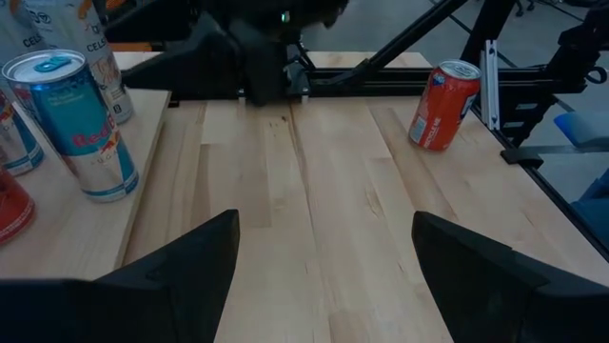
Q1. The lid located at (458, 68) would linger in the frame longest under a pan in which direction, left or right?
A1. right

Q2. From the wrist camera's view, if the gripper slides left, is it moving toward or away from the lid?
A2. away from

